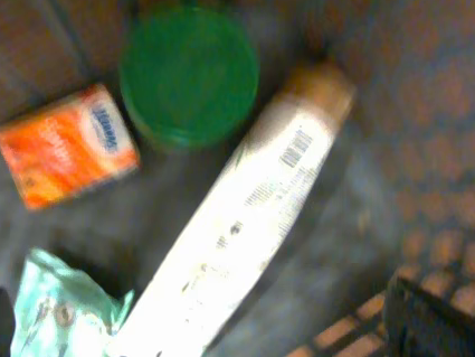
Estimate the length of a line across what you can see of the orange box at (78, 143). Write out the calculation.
Physical size ≈ 7.3 cm
Opposite edges: (11, 173), (123, 123)
Size in the image = sqrt((123 - 11)^2 + (173 - 123)^2) = 123 px
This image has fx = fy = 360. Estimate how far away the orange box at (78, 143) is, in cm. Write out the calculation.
Distance = focal length * physical size / size in the image = 360 * 7.3 / 123 = 21.4 cm
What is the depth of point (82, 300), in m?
0.23
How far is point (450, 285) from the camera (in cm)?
21.3
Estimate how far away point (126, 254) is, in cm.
25.1
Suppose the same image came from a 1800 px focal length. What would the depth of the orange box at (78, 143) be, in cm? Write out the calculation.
Distance = focal length * physical size / size in the image = 1800 * 7.3 / 123 = 106.8 cm
